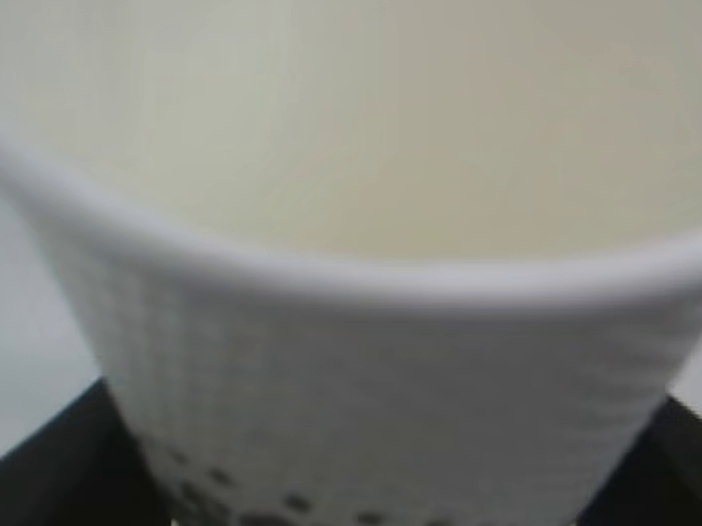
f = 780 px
Question: dist point [693, 482] to point [117, 443]? In centimetres, please. Spell it out.
Answer: six centimetres

Question: Tell me the distance between the camera and point [627, 504]. In centimetres, please. Spell it out.
Answer: nine centimetres

Question: Point [42, 336] closer than point [638, 475]?
Answer: nope

Question: Point [26, 432] or point [674, 496]: which one is nearer the camera?
Answer: point [674, 496]

Question: Estimate how far from the lens point [693, 482] is. In centimetres, please. Spell it out.
Answer: seven centimetres

Question: What's the z-distance of point [117, 443] from the camera? In centimetres, please. Spell it out.
Answer: eight centimetres

